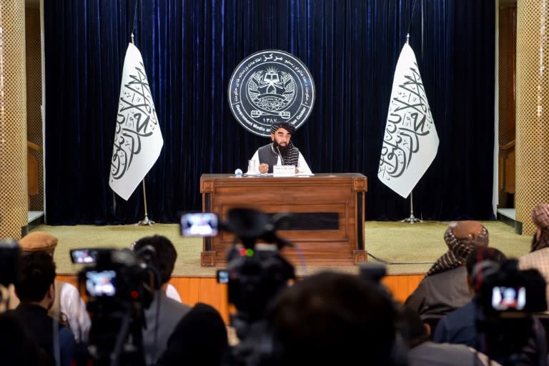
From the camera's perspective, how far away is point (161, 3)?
16.9 m

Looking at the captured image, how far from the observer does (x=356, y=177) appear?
11.5 metres

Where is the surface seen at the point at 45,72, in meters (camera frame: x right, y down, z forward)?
(-2.53, -1.22, 17.05)

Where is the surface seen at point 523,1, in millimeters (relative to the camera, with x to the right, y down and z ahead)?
(2403, -1748, 14875)

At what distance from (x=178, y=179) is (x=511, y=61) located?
4191 millimetres

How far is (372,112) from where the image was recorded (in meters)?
17.3

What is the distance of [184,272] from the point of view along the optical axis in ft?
35.6

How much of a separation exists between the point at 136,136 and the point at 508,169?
15.8ft

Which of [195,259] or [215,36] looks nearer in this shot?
[195,259]

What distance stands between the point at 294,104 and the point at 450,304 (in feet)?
32.8

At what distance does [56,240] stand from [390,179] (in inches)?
323

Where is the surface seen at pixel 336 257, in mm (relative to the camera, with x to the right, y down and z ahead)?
(465, 562, 11609)

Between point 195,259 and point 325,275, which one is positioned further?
point 195,259

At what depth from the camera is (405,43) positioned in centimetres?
1652

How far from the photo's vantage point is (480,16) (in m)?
17.2

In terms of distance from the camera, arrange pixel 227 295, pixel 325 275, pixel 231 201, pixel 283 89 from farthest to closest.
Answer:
pixel 283 89 → pixel 231 201 → pixel 227 295 → pixel 325 275

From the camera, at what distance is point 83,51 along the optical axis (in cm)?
1692

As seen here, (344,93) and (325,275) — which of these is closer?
(325,275)

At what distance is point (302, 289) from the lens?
2201 millimetres

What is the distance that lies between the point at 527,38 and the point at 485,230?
738cm

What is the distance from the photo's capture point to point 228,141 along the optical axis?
56.4 feet

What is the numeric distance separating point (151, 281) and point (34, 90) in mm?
13963

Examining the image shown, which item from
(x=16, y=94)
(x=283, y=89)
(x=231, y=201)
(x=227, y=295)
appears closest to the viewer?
(x=227, y=295)
